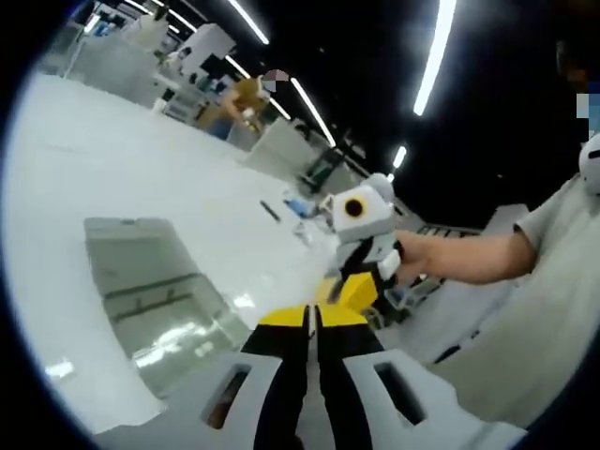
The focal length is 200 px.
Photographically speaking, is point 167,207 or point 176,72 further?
point 176,72

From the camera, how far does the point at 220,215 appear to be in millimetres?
509

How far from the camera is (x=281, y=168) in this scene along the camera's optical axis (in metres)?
1.510

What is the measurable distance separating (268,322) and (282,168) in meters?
1.512

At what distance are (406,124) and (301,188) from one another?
110.53 inches

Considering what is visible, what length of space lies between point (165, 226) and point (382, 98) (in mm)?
3985

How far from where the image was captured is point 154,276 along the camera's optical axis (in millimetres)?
194

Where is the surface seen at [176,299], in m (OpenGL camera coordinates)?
(-0.190, -0.117, -0.223)

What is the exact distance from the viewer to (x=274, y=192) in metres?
1.120

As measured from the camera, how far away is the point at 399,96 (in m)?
2.694

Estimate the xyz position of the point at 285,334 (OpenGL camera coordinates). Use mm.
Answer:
(-10, -50, -74)

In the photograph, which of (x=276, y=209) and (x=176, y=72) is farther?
(x=176, y=72)

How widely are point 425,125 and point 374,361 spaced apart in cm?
379.2

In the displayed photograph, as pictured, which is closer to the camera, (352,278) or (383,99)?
(352,278)

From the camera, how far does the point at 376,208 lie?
0.225 metres

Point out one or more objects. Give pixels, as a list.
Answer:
- clear guide fixture (160, 300)
- white table (104, 159)
- grey shirt (525, 309)

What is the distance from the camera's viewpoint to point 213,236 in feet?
1.348

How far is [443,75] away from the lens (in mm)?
1580
